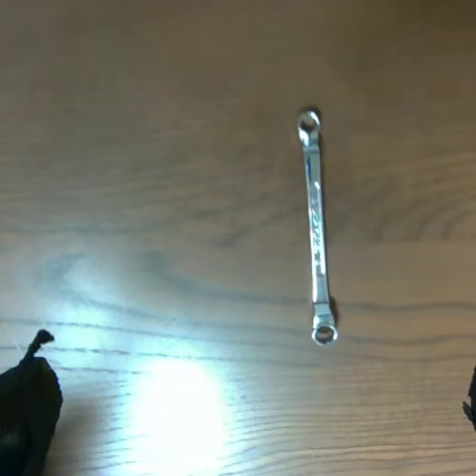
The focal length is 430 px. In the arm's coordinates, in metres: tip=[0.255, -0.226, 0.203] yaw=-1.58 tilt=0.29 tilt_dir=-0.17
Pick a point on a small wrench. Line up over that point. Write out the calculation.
Small wrench: pixel (324, 331)
Where the gripper would land: (248, 240)
Error right in the image ≈ 0.056 m
Error up in the image ≈ -0.066 m
Image right, in the arm's axes = (cos(yaw), sin(yaw)) = (cos(-1.58), sin(-1.58)) = (-0.009, -1.000)
Image up, in the arm's axes = (-sin(yaw), cos(yaw)) = (1.000, -0.009)
Move = error right * image right + error up * image up = 0.056 * (-0.009, -1.000) + (-0.066) * (1.000, -0.009) = (-0.067, -0.055) m
Target = tip + move = (0.255, -0.226) + (-0.067, -0.055) = (0.188, -0.281) m
Length of the move = sqrt((-0.067)^2 + (-0.055)^2) = 0.087 m
Lined up already (within 0.02 m)? 0.087 >= 0.02, so no
